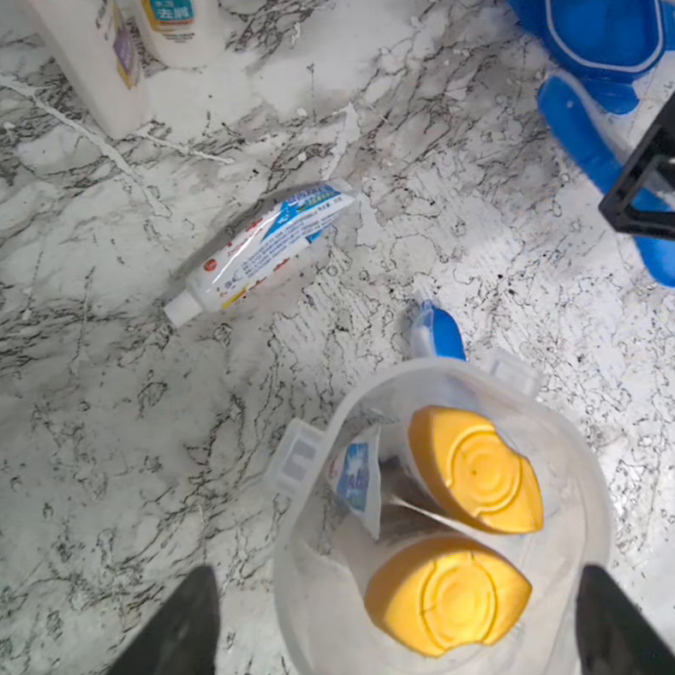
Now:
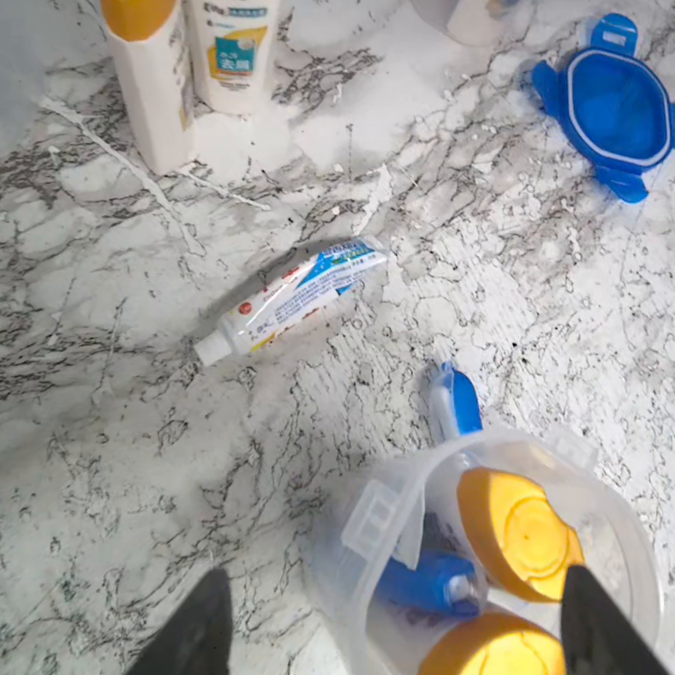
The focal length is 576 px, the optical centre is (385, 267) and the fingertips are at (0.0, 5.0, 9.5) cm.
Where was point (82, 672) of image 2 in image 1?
[85, 627]
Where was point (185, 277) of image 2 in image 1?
[152, 241]
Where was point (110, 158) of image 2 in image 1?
[66, 127]
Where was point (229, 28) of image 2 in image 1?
out of view
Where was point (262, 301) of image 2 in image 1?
[228, 257]
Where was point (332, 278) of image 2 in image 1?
[300, 226]
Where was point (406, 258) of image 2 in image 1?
[379, 198]
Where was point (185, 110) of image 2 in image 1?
[126, 68]
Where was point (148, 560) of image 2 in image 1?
[139, 519]
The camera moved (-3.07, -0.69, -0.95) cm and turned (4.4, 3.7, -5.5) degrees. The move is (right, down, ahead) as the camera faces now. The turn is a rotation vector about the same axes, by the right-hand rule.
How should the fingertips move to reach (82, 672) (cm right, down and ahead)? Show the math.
In image 1: (85, 627)
Lens distortion: small
Corrected for the turn = (85, 627) rotated by (-4.4, -3.7, 5.5) degrees = (-21, 672)
Shift in x = -21 − 82 = -103 px
Pixels from centre = -21 − 385 = -406 px
Depth = (focal length × move right − pixels from centre × move ahead) ÷ shift = (576 × (-3.07) − (-406) × (-0.95)) ÷ (-103) = (-1768.32 − 385.7) ÷ (-103) = -2154.02 ÷ (-103) = 20.9 cm
Right of the camera ≈ -11.0 cm
Down from the camera ≈ 13.8 cm
Offset = (right, down, depth) − fingertips = (-11.0, 13.8, 20.9) − (0.0, 5.0, 9.5) = (-11.0, 8.8, 11.4) cm
Is that point where the fingertips would close? no
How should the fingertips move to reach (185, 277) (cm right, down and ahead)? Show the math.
In image 1: (152, 241)
Lens distortion: small
Corrected for the turn = (152, 241) rotated by (-4.4, -3.7, 5.5) degrees = (110, 260)
Shift in x = 110 − 185 = -75 px
Pixels from centre = 110 − 385 = -275 px
Depth = (focal length × move right − pixels from centre × move ahead) ÷ shift = (576 × (-3.07) − (-275) × (-0.95)) ÷ (-75) = (-1768.32 − 261.25) ÷ (-75) = -2029.57 ÷ (-75) = 27.1 cm
Right of the camera = (x − centre x) × depth ÷ focal length = (185 − 385) × 27.1 ÷ 576 = -9.4 cm
Down from the camera = (y − centre y) × depth ÷ focal length = (277 − 267) × 27.1 ÷ 576 = 0.5 cm
Offset = (right, down, depth) − fingertips = (-9.4, 0.5, 27.1) − (0.0, 5.0, 9.5) = (-9.4, -4.5, 17.6) cm
Is that point where the fingertips would close? no
